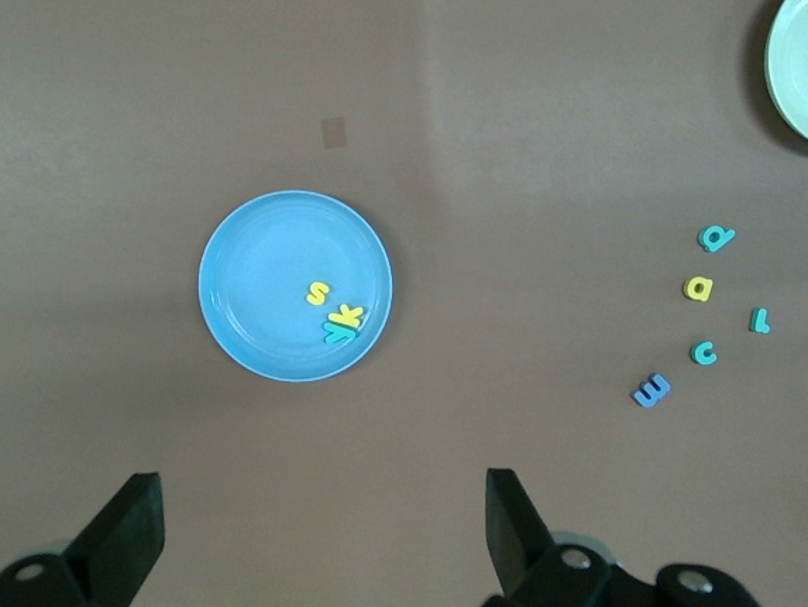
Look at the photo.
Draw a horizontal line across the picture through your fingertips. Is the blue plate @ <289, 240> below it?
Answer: no
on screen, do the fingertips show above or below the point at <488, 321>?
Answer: below
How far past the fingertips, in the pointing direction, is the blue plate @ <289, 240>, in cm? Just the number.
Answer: 41.2
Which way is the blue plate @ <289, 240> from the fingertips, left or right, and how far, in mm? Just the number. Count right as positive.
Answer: -65
